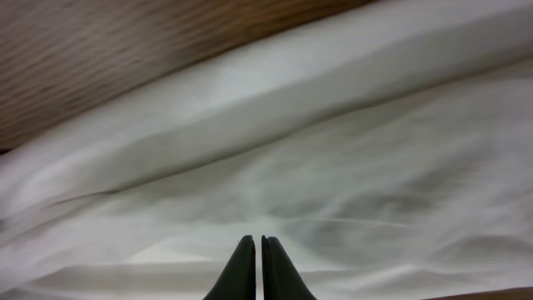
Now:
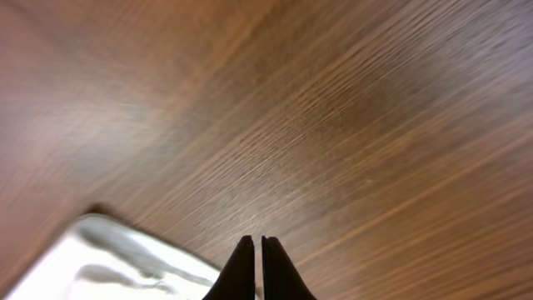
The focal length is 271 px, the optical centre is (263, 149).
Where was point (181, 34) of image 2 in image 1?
out of view
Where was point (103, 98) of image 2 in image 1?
out of view
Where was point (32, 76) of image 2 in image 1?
out of view
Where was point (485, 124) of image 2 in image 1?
out of view
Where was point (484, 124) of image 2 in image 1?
out of view
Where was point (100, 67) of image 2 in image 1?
out of view
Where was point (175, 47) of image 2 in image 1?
out of view
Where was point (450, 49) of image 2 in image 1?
out of view
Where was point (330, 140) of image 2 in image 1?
out of view
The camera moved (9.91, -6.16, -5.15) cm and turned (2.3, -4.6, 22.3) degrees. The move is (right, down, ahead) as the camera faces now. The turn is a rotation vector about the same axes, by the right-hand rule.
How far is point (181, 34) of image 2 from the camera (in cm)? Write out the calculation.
Same point in image 1: out of view, so can't triangulate
Estimated depth ≈ 10.7 cm
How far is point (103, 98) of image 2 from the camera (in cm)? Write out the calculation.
Same point in image 1: out of view, so can't triangulate
Estimated depth ≈ 12.1 cm
